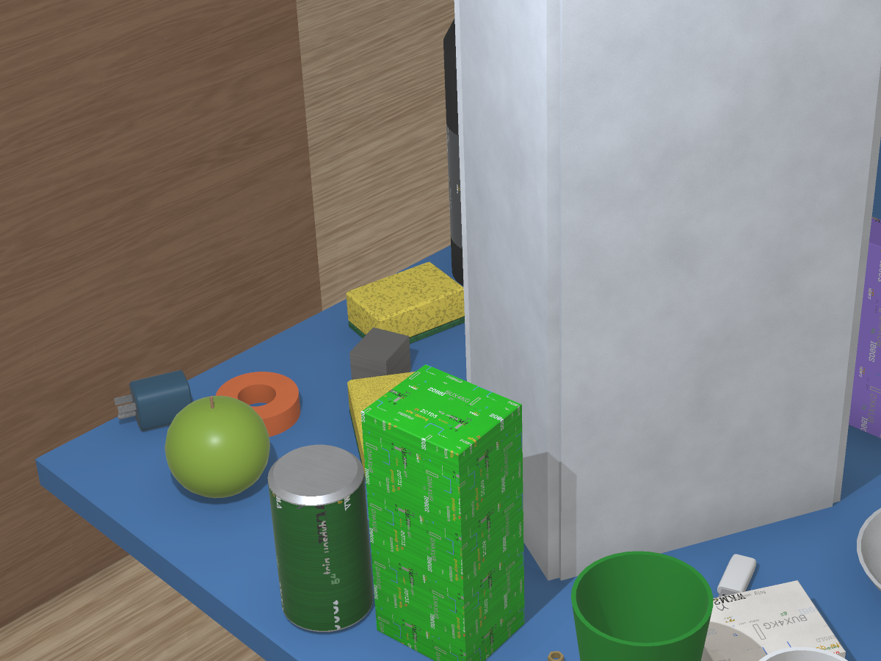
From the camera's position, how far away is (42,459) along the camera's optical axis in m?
1.435

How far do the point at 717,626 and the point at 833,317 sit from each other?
23.3 centimetres

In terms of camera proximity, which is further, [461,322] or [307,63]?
[307,63]

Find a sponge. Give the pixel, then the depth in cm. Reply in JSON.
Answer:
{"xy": [407, 303], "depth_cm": 154.4}

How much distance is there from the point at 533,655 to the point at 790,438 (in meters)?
0.251

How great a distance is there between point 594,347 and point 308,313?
165.7cm

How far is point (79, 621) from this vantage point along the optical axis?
2.618 m

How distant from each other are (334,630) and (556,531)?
0.173 meters

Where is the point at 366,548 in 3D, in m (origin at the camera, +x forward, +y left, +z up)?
(1.236, 0.052, -0.152)

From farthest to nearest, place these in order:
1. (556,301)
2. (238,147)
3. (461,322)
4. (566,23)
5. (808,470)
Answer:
(238,147) > (461,322) > (808,470) > (556,301) > (566,23)

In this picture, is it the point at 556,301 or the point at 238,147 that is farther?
the point at 238,147

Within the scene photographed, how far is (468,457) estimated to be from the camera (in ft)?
3.657

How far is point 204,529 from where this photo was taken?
1.352 meters

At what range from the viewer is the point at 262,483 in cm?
139.8

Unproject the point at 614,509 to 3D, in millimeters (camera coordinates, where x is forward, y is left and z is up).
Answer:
(1271, -125, -128)

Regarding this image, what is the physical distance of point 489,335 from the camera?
4.254ft

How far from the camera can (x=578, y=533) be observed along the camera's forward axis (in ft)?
4.170

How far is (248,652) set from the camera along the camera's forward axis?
2.550m
